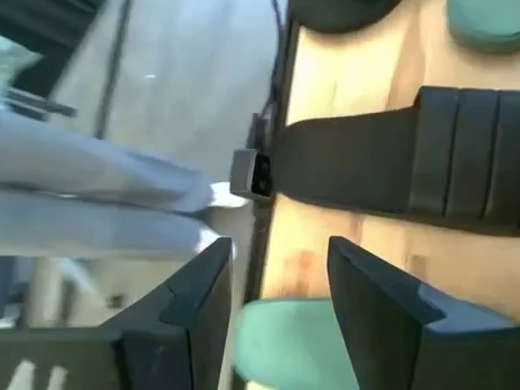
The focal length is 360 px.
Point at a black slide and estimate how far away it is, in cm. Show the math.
Position in the image: (334, 10)
Edges: (291, 10), (390, 10)
Span in the image = 390 − 291 = 99 px
True span ≈ 10.8 cm
Distance = focal length × true span ÷ span in the image = 360 × 10.8 ÷ 99 = 39.3 cm
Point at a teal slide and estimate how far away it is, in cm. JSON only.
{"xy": [501, 17], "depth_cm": 28.8}
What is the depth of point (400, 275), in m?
0.078
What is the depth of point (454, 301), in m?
0.067
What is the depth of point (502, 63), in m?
0.298
